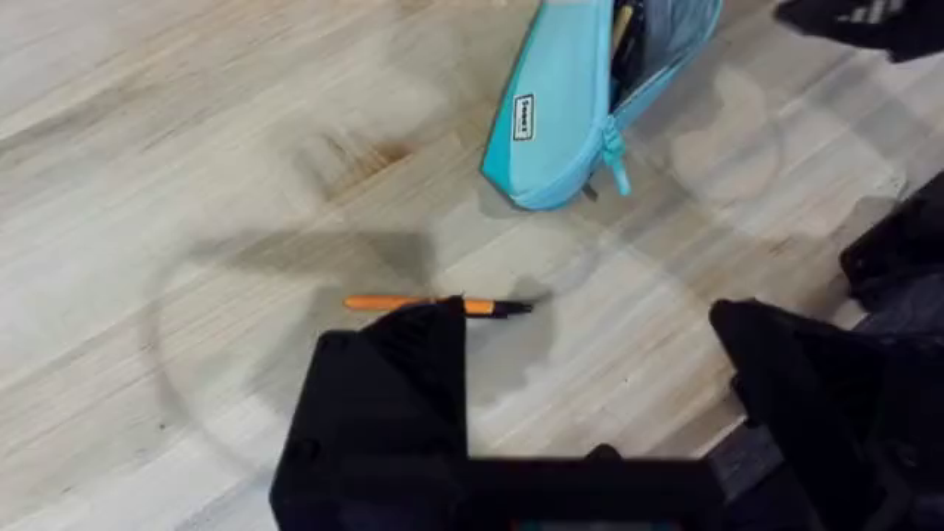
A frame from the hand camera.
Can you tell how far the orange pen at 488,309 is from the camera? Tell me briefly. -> Estimated at 0.423 m.
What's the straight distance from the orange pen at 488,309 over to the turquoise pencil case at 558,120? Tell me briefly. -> Approximately 0.151 m.
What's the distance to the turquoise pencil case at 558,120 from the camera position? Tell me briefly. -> Estimated at 0.374 m.
